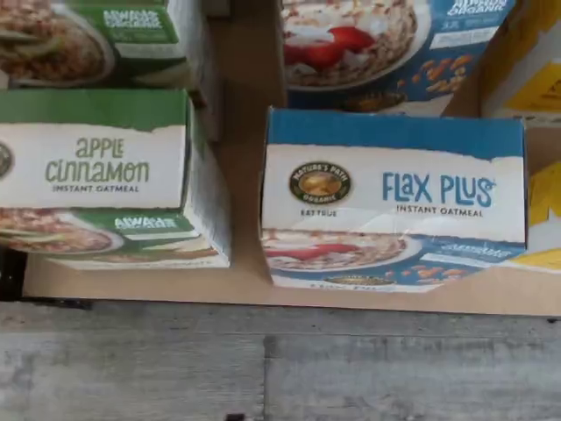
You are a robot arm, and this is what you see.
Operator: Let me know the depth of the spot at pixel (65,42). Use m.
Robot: 0.305 metres
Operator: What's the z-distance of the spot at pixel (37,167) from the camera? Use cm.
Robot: 25.1 centimetres
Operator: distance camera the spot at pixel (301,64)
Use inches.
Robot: 12.7 inches
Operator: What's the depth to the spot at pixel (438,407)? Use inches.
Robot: 19.5 inches
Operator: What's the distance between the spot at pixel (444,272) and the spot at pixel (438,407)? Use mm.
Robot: 236 millimetres
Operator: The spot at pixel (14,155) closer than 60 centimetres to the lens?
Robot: yes
